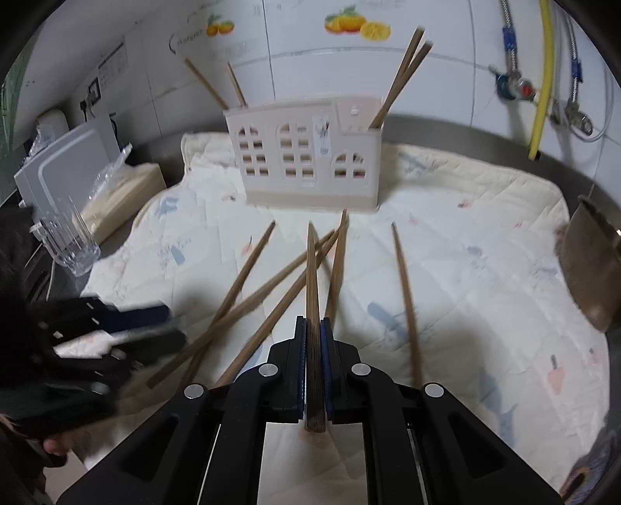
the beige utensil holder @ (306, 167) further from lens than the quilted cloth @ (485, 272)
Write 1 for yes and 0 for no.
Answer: 1
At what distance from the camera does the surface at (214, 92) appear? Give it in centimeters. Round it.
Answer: ~22 cm.
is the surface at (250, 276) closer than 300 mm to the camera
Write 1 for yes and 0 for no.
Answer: 1
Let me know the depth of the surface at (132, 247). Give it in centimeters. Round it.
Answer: ~30 cm.
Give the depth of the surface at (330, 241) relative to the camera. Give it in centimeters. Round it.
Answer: ~26 cm.
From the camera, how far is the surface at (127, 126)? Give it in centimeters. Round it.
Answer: ~45 cm.
